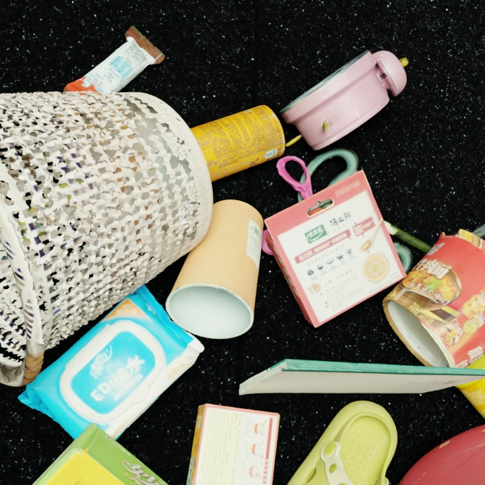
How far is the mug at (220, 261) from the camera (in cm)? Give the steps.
Opposite edges: (255, 208), (195, 335)
Physical span across the view: about 13.4 cm
Apparent span = sqrt((255 - 195)^2 + (335 - 208)^2) = 140 px
Focal length: about 620 px
Depth = focal length * physical span / apparent span = 620 * 13.4 / 140 = 59.3 cm
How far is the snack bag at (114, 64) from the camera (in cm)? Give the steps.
Opposite edges: (63, 91), (134, 26)
Physical span across the view: about 9.7 cm
Apparent span = sqrt((134 - 63)^2 + (91 - 26)^2) = 96 px
Depth = focal length * physical span / apparent span = 620 * 9.7 / 96 = 62.6 cm
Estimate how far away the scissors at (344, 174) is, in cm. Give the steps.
Opposite edges: (263, 249), (411, 250)
Physical span across the view: about 16.6 cm
Apparent span = sqrt((411 - 263)^2 + (250 - 249)^2) = 148 px
Depth = focal length * physical span / apparent span = 620 * 16.6 / 148 = 69.5 cm
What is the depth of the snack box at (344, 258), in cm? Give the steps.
Opposite edges: (309, 196), (364, 301)
Physical span across the view: about 12.2 cm
Apparent span = sqrt((364 - 309)^2 + (301 - 196)^2) = 119 px
Depth = focal length * physical span / apparent span = 620 * 12.2 / 119 = 63.6 cm
